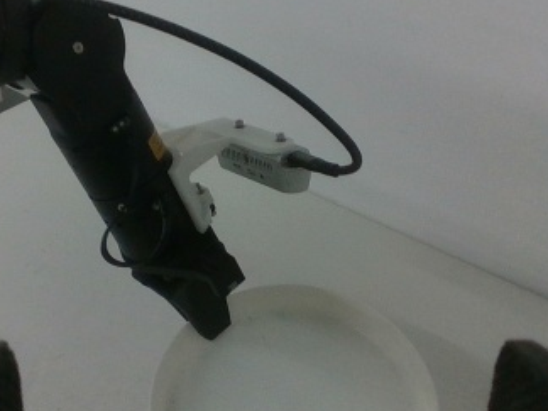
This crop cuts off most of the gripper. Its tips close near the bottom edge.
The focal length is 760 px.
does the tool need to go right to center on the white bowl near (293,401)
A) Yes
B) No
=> A
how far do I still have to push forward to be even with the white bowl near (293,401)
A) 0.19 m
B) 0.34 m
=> B
